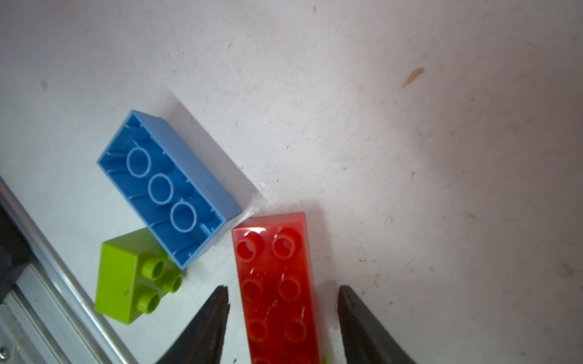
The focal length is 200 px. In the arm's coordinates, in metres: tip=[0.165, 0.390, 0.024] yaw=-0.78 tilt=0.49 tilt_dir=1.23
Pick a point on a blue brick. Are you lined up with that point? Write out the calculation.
Blue brick: at (179, 199)
Spot straight below the gripper: (278, 296)
Gap right in the picture ≈ -0.046 m
Gap up in the picture ≈ 0.042 m
Picture right, in the arm's axes = (cos(yaw), sin(yaw)) = (cos(-0.78), sin(-0.78)) = (0.711, -0.703)
Picture up, in the arm's axes = (-sin(yaw), cos(yaw)) = (0.703, 0.711)
Move = gap right × picture right + gap up × picture up = -0.046 × (0.711, -0.703) + 0.042 × (0.703, 0.711) = (-0.003, 0.062) m
New position = tip + move = (0.165, 0.390) + (-0.003, 0.062) = (0.162, 0.452) m
Distance to move = √((-0.003)² + 0.062²) = 0.062 m
Lined up (within 0.02 m)? 0.062 ≥ 0.02, so no
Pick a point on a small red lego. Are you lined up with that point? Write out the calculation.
Small red lego: at (270, 239)
Spot straight below the gripper: (278, 296)
Gap right in the picture ≈ -0.002 m
Gap up in the picture ≈ 0.028 m
Picture right, in the arm's axes = (cos(yaw), sin(yaw)) = (cos(-0.78), sin(-0.78)) = (0.711, -0.703)
Picture up, in the arm's axes = (-sin(yaw), cos(yaw)) = (0.703, 0.711)
Move = gap right × picture right + gap up × picture up = -0.002 × (0.711, -0.703) + 0.028 × (0.703, 0.711) = (0.018, 0.021) m
New position = tip + move = (0.165, 0.390) + (0.018, 0.021) = (0.183, 0.411) m
Distance to move = √(0.018² + 0.021²) = 0.028 m
Lined up (within 0.02 m)? 0.028 ≥ 0.02, so no
